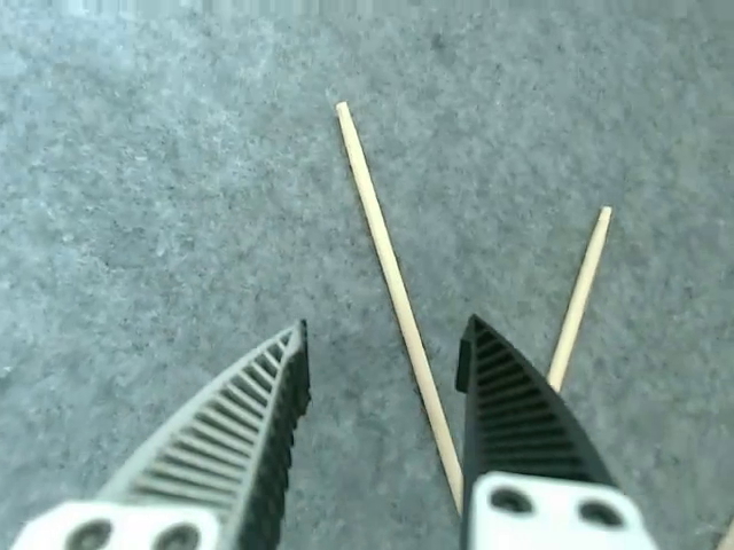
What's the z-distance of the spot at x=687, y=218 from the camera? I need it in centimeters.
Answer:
Close to 24.8 cm.
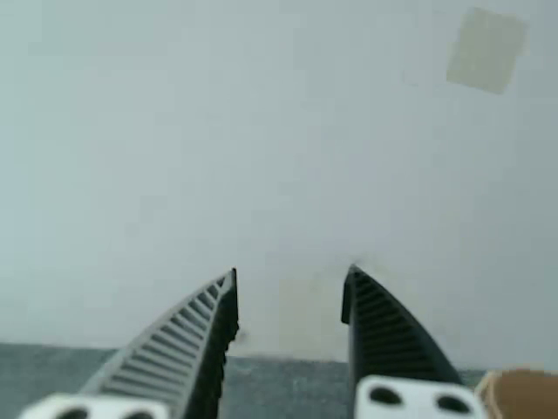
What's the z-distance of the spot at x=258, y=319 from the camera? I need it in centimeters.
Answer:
Close to 45.2 cm.
